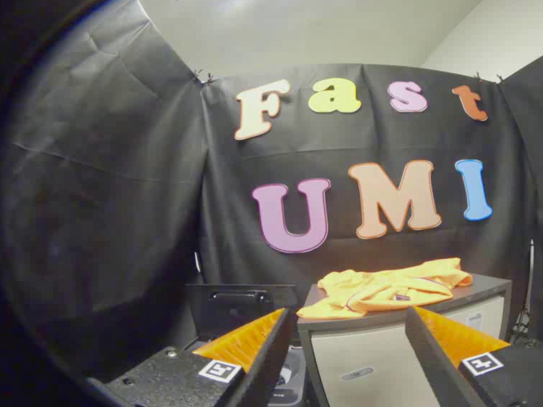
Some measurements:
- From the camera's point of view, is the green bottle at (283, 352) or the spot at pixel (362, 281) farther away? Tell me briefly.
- This photo doesn't show any green bottle.
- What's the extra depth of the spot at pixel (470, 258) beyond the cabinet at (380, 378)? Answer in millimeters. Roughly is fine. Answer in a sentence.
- With the cabinet at (380, 378) set to zero depth, the spot at pixel (470, 258) sits at 403 millimetres.
